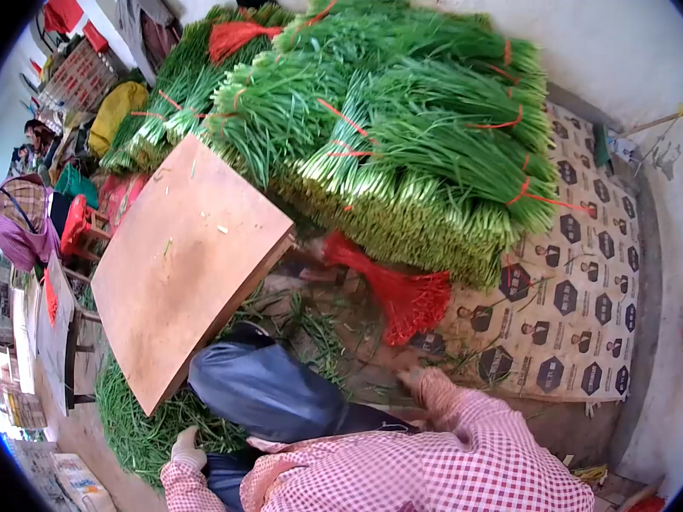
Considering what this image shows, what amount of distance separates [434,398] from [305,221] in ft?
2.15

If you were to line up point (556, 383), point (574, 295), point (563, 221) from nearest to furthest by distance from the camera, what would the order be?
1. point (556, 383)
2. point (574, 295)
3. point (563, 221)

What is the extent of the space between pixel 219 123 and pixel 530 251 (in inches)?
44.74

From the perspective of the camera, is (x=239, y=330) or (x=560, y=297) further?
(x=239, y=330)

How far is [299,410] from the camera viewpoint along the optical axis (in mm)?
349

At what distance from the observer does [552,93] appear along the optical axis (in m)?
0.81

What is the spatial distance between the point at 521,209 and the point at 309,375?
54.7cm

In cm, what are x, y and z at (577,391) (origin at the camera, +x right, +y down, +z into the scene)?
(84.7, 50.9, 55.4)

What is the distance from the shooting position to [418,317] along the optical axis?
68.0cm

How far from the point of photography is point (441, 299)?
0.69m

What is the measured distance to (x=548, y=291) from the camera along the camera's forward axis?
0.69 meters

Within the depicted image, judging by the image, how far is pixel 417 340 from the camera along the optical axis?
745mm

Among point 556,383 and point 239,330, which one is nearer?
point 556,383

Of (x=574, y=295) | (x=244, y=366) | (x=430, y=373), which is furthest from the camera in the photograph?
(x=574, y=295)

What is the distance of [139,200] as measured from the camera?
578mm

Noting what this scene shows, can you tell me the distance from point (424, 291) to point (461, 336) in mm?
207

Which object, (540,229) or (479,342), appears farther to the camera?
(479,342)

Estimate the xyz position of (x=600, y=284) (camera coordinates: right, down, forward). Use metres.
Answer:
(1.033, 0.123, 0.652)

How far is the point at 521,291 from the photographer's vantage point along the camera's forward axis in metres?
0.71

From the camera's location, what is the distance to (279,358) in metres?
0.44

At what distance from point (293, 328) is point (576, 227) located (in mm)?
1135

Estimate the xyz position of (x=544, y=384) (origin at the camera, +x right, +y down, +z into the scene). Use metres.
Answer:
(0.675, 0.444, 0.607)

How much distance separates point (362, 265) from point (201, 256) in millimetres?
459
